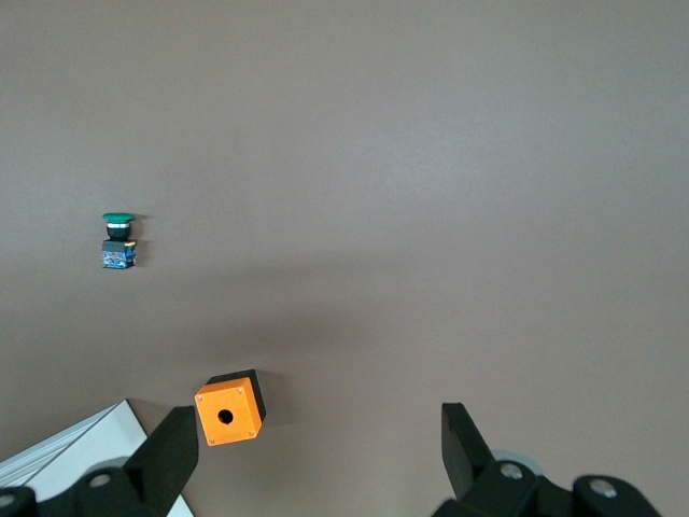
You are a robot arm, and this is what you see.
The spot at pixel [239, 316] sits 62.3cm from the camera.
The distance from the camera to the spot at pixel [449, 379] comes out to 62.6cm.
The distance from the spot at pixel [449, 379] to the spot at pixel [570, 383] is 18.0cm.
